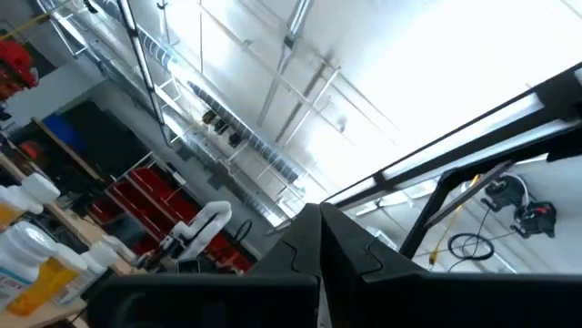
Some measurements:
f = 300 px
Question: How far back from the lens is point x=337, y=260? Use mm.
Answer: 74

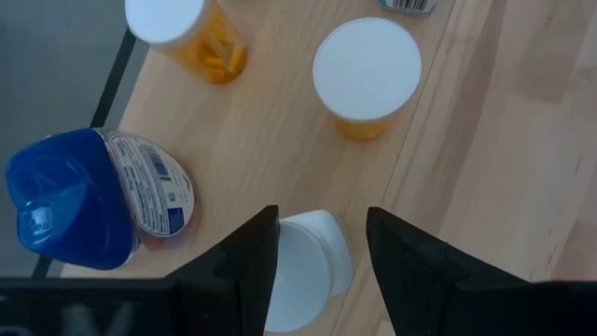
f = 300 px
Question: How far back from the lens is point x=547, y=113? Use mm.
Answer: 299

